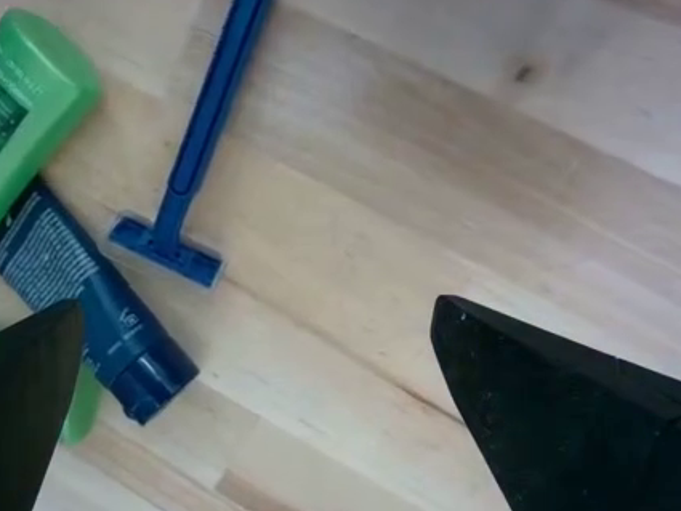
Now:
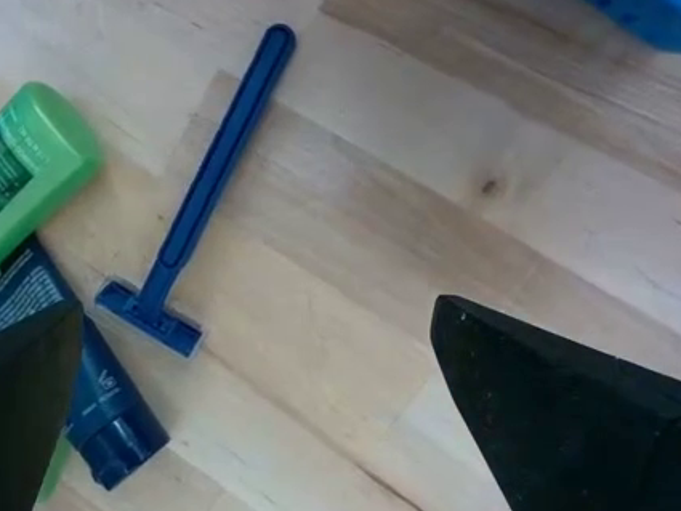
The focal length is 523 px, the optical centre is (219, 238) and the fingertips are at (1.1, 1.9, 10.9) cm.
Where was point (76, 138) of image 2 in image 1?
[68, 66]
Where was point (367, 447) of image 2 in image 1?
[403, 364]
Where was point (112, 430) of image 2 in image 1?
[140, 366]
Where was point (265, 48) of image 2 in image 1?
out of view
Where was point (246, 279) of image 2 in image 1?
[263, 201]
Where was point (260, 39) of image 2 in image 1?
out of view
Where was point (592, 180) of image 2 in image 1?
[644, 54]
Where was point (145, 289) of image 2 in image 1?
[158, 221]
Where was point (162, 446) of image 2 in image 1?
[192, 378]
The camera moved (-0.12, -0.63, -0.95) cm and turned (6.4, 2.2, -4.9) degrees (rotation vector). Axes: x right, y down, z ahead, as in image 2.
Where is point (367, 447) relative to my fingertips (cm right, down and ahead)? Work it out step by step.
In image 1: (403, 364)
Lens distortion: small
Without the rotation = (403, 364) rotated by (-6.4, -2.2, 4.9) degrees = (373, 441)
Disparity in x = 373 - 367 = 6 px, too small to triangulate
Depth ~ 18.1 cm
Right of the camera = (x - centre x) * depth / focal length = (367 - 219) * 18.1 / 523 = 5.1 cm
Down from the camera = (y - centre y) * depth / focal length = (447 - 238) * 18.1 / 523 = 7.2 cm
From the fingertips = (right, down, depth) - fingertips = (5.1, 7.2, 18.1) - (1.1, 1.9, 10.9) = (4.0, 5.3, 7.2) cm
If I closed now, would that point be between the fingertips? no
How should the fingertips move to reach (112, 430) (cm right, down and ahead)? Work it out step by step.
In image 1: (140, 366)
Lens distortion: small
Without the rotation = (140, 366) rotated by (-6.4, -2.2, 4.9) degrees = (103, 423)
Disparity in x = 103 - 112 = -9 px, too small to triangulate
Depth ~ 17.9 cm
Right of the camera = (x - centre x) * depth / focal length = (112 - 219) * 17.9 / 523 = -3.7 cm
Down from the camera = (y - centre y) * depth / focal length = (430 - 238) * 17.9 / 523 = 6.6 cm
From the fingertips = (right, down, depth) - fingertips = (-3.7, 6.6, 17.9) - (1.1, 1.9, 10.9) = (-4.8, 4.7, 7.0) cm
If I closed now, would that point be between the fingertips? no
